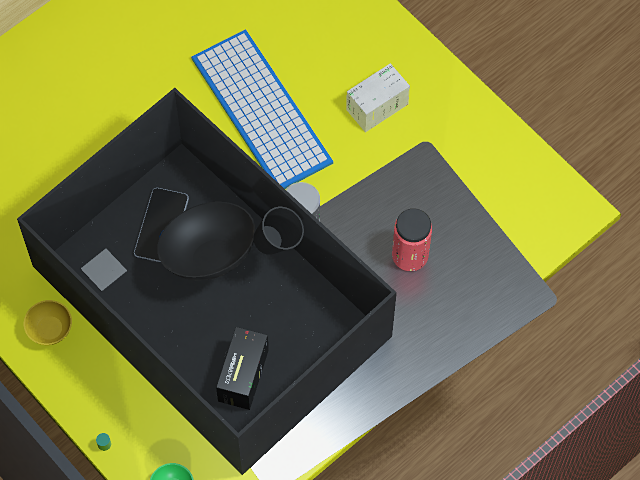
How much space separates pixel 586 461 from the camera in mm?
3889

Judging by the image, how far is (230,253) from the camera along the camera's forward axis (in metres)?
3.655

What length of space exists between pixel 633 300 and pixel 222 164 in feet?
4.188

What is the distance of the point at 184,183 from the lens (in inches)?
149.99

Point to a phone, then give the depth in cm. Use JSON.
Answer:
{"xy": [157, 220], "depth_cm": 376.7}

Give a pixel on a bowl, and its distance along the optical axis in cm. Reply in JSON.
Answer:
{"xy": [47, 322], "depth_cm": 368.5}

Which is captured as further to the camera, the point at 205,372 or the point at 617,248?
the point at 617,248

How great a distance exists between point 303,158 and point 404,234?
1.079ft

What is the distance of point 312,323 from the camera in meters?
3.685

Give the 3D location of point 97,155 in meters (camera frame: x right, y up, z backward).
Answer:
(-0.421, 0.160, -3.592)

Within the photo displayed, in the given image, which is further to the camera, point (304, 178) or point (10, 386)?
point (10, 386)

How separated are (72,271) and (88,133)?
0.461 m

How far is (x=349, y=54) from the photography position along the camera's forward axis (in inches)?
155.13

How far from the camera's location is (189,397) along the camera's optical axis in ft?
11.298

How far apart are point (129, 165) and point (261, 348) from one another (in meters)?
0.466

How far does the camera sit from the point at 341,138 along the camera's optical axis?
12.660 feet

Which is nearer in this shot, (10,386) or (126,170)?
(126,170)

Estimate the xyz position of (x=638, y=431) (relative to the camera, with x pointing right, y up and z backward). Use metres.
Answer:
(0.690, -0.415, -4.110)

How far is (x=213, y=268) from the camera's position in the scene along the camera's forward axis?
363.9 cm
